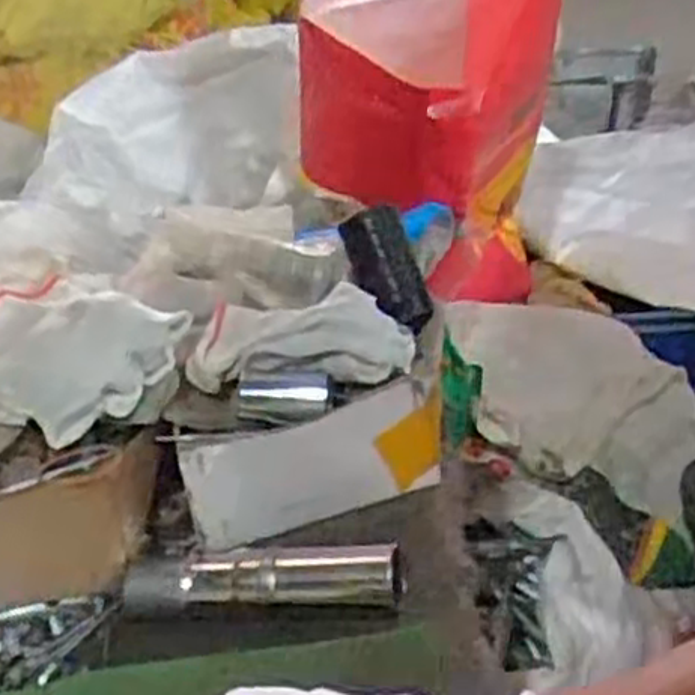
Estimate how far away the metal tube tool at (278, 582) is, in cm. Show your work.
Edges: (125, 580), (402, 575)
Physical span parallel to the image plane ≈ 12.1 cm
Span in pixels = √((402 − 125)² + (580 − 575)²) = 277 px
Focal length ≈ 1040 px
Depth = focal length × physical span / span in pixels = 1040 × 12.1 / 277 = 45.4 cm
